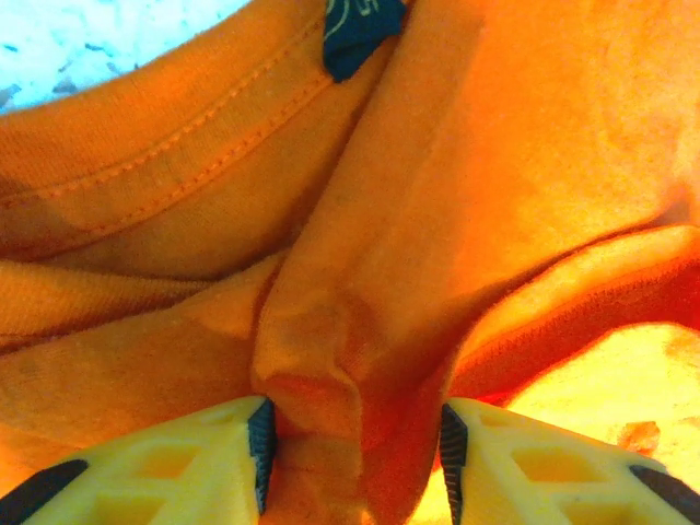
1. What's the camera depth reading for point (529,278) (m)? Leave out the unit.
0.108
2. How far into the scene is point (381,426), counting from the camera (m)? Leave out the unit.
0.098
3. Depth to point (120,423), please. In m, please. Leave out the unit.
0.079
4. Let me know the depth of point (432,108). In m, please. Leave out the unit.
0.081
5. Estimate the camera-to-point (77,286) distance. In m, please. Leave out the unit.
0.070
